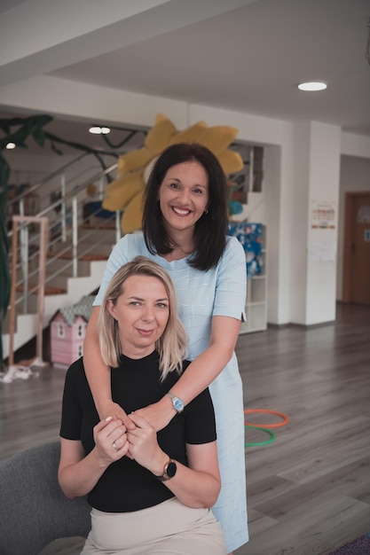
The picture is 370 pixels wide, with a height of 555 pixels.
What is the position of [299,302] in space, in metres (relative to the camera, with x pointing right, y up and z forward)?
(1.45, -0.32, 7.60)

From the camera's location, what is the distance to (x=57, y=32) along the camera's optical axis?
10.1ft

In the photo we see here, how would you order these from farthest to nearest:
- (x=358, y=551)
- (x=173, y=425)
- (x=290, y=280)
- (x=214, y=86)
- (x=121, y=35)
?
(x=290, y=280) > (x=214, y=86) > (x=121, y=35) > (x=358, y=551) > (x=173, y=425)

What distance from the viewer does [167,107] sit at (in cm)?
609

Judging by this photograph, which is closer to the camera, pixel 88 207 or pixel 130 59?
pixel 130 59

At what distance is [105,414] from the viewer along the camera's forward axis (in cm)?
135

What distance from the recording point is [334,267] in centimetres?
784

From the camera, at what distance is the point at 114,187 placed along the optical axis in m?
4.65

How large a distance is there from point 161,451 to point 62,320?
14.1 feet

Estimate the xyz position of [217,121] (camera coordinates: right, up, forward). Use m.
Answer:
(0.36, 1.72, 6.58)

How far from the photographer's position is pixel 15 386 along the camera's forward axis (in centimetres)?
480

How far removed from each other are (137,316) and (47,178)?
17.5 ft

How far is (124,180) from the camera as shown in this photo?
4.62 metres

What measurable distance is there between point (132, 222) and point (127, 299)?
125 inches

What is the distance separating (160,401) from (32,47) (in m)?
2.56

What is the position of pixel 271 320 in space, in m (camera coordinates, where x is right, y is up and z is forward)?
(1.12, -0.55, 7.71)

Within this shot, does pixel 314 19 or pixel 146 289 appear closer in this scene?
pixel 146 289

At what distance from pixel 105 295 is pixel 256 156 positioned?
6.40 m

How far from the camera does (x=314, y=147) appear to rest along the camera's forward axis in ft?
24.3

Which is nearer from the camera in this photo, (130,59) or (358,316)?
(130,59)

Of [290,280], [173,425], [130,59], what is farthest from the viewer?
[290,280]

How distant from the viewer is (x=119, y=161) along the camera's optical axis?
15.2ft

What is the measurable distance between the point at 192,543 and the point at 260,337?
5673 millimetres
